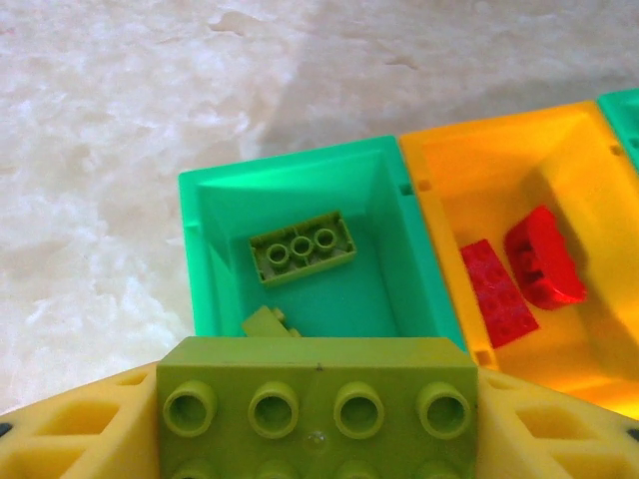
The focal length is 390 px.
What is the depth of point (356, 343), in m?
0.089
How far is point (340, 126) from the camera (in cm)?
31.3
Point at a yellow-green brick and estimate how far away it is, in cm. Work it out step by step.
Location: (318, 383)
Endpoints: (158, 401), (477, 401)
Size in the image = 477 - 158 = 319 px
True size ≈ 6.4 cm
Distance = focal length * true size / size in the image = 390 * 6.4 / 319 = 7.8 cm
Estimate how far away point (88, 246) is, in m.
0.277
